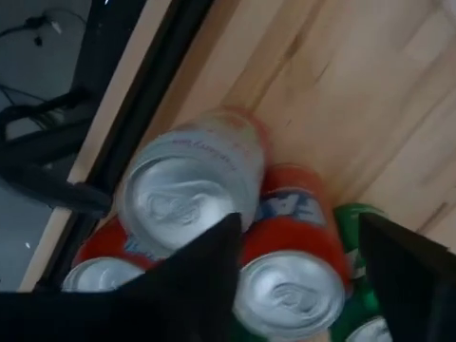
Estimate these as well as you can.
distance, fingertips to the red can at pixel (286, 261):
4 centimeters
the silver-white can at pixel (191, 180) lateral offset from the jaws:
4 centimeters to the left
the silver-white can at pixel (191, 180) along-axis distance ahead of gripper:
3 centimeters
